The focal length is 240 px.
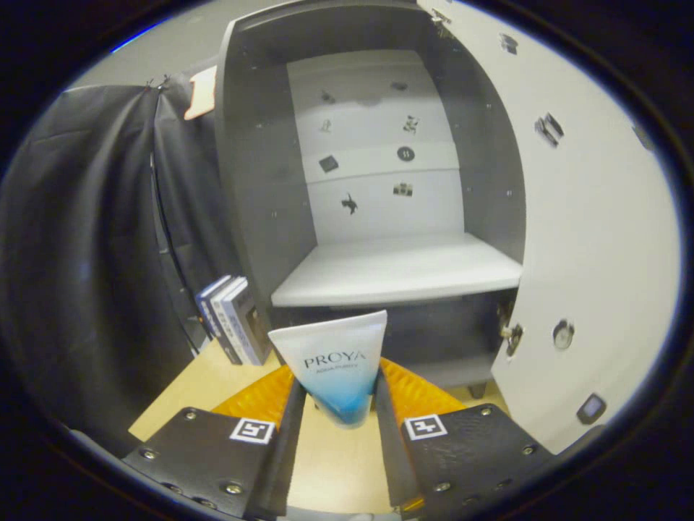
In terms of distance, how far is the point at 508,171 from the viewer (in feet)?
0.800

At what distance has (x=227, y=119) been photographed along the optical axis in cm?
20.5

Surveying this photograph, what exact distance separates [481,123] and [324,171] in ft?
1.144

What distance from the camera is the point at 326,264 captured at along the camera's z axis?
0.398 metres

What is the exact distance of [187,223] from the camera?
674 millimetres

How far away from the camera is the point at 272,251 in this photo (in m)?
0.320

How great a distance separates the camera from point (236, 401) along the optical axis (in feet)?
0.263

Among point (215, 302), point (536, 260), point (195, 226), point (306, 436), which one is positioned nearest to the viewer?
point (536, 260)

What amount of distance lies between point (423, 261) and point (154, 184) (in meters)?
0.916

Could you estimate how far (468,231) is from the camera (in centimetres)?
46.6

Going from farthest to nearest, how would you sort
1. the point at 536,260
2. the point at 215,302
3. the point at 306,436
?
the point at 215,302
the point at 306,436
the point at 536,260

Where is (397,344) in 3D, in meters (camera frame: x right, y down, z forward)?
(0.099, 0.183, 0.419)

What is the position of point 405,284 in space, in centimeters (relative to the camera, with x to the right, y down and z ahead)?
(7.2, 3.2, 28.1)

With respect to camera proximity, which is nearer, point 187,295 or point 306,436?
point 306,436

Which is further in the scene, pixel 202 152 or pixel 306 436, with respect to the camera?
pixel 202 152

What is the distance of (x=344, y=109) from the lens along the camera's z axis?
17.44 inches

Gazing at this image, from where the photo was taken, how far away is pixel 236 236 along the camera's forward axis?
248 mm

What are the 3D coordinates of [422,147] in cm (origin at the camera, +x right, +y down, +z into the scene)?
(16.8, -28.6, 45.1)

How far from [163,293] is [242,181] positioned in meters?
0.775

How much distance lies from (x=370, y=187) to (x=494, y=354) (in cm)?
45.5

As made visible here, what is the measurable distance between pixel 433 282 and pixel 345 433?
359 mm

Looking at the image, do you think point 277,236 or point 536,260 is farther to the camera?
point 277,236

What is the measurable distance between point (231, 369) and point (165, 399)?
0.241m
